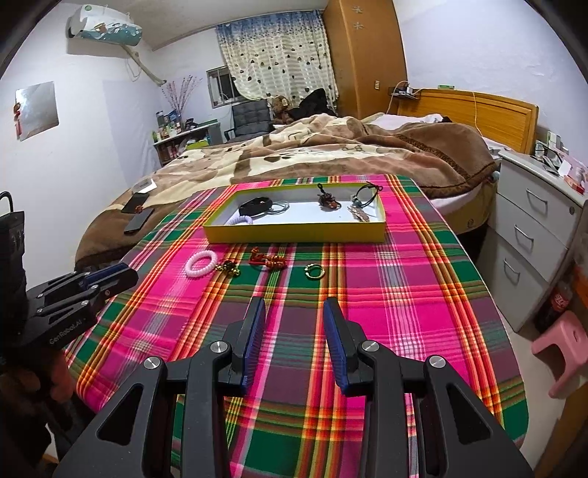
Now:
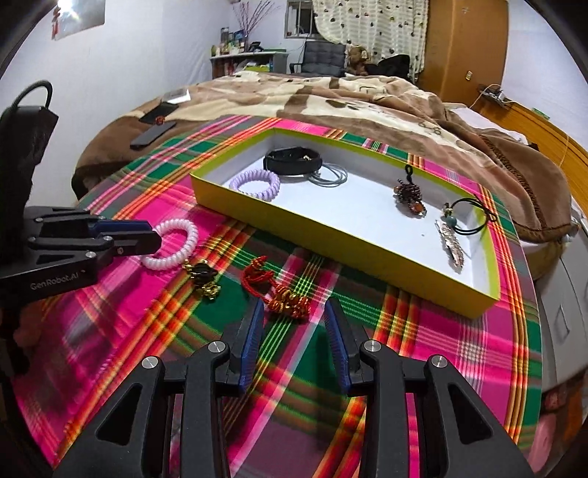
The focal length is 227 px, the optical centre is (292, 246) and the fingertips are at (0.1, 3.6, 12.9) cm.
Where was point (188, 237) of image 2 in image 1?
[212, 257]
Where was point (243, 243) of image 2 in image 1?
[244, 251]
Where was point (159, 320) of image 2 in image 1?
[210, 298]
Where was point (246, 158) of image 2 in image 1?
[227, 214]
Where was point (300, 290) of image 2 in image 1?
[279, 256]
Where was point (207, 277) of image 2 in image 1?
[233, 265]
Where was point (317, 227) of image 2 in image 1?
[280, 227]
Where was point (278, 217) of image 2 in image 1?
[258, 231]
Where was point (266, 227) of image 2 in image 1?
[252, 240]
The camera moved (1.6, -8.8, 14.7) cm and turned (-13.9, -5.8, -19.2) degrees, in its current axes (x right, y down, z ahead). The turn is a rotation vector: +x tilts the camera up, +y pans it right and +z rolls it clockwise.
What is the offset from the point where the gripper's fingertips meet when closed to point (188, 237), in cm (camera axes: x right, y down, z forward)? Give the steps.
Same point in image 1: (212, 257)
Lens distortion: small
Corrected for the turn = (212, 257) rotated by (13.9, 5.8, 19.2) degrees = (245, 179)
Parallax in y = 179 − 237 = -58 px
Pixels from centre = 179 − 246 = -67 px
Depth = (focal length × move down − pixels from centre × move ahead) / parallax = (227 × (-8.8) − (-67) × 14.7) / (-58) = (-1997.6 − (-984.9)) / (-58) = -1012.7 / (-58) = 17.5 cm
Right of the camera ≈ -8.7 cm
Down from the camera ≈ -0.8 cm
Offset = (right, down, depth) − fingertips = (-8.7, -0.8, 17.5) − (0.1, 3.6, 12.9) = (-8.8, -4.4, 4.6) cm
Between the fingers? no
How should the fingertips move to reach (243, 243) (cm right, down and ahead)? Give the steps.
Same point in image 1: (244, 251)
Lens distortion: small
Corrected for the turn = (244, 251) rotated by (13.9, 5.8, 19.2) degrees = (276, 184)
Parallax in y = 184 − 243 = -59 px
Pixels from centre = 184 − 246 = -62 px
Depth = (focal length × move down − pixels from centre × move ahead) / parallax = (227 × (-8.8) − (-62) × 14.7) / (-59) = (-1997.6 − (-911.4)) / (-59) = -1086.2 / (-59) = 18.4 cm
Right of the camera = (x − centre x) × depth / focal length = (243 − 292) × 18.4 / 227 = -4.0 cm
Down from the camera = (y − centre y) × depth / focal length = (243 − 246) × 18.4 / 227 = -0.2 cm
Offset = (right, down, depth) − fingertips = (-4.0, -0.2, 18.4) − (0.1, 3.6, 12.9) = (-4.1, -3.8, 5.5) cm
Between the fingers? no
